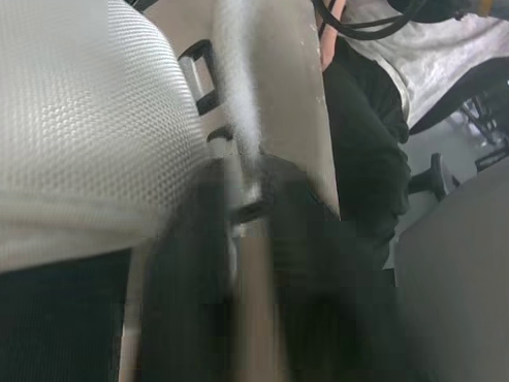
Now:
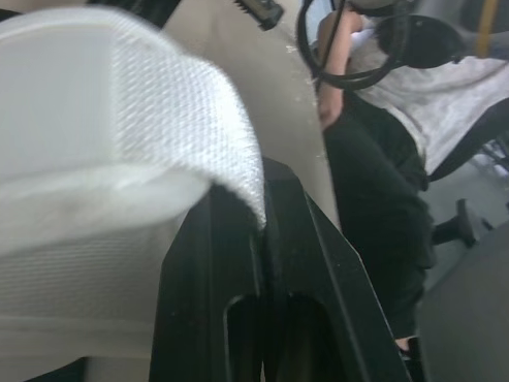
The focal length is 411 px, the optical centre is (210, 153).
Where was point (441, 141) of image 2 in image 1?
[423, 97]
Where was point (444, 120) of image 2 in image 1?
[429, 76]
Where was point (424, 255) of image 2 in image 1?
[399, 202]
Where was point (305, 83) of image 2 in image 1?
[310, 28]
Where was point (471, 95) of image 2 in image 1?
[458, 53]
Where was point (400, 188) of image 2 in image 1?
[381, 139]
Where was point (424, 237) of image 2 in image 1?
[401, 186]
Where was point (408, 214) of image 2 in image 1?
[386, 164]
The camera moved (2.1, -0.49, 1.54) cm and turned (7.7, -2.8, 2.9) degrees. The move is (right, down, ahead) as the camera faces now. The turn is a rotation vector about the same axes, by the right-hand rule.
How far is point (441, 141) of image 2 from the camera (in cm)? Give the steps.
Match in image 1: (423, 97)
Lens distortion: small
Without the rotation = (423, 97) rotated by (-7.7, 2.8, -2.9) degrees = (445, 140)
Parallax in x = 445 - 441 = 4 px, too small to triangulate
Estimated depth ~ 102.5 cm
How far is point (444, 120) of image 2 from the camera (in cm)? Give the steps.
Match in image 1: (429, 76)
Lens distortion: small
Without the rotation = (429, 76) rotated by (-7.7, 2.8, -2.9) degrees = (448, 119)
Parallax in x = 448 - 444 = 4 px, too small to triangulate
Estimated depth ~ 101.2 cm
